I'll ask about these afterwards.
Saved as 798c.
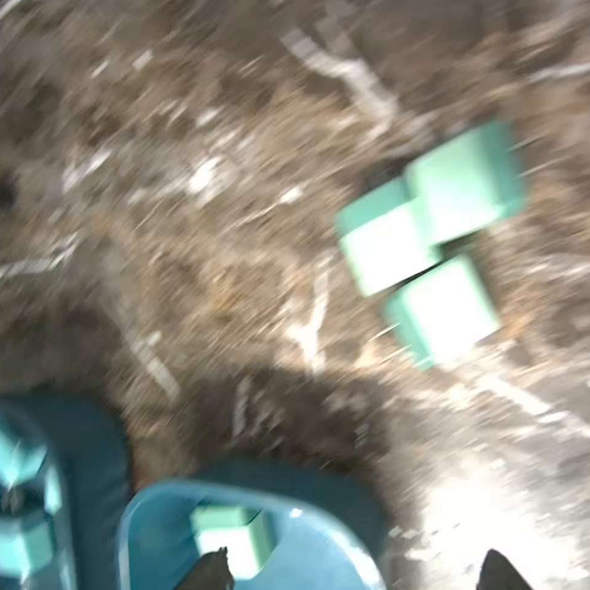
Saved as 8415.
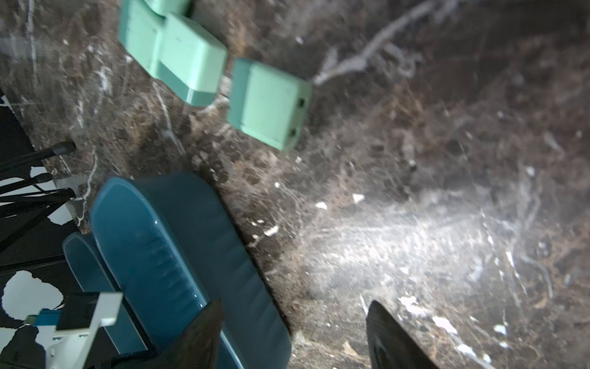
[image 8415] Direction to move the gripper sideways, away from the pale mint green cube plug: right.
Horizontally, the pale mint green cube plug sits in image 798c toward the right.
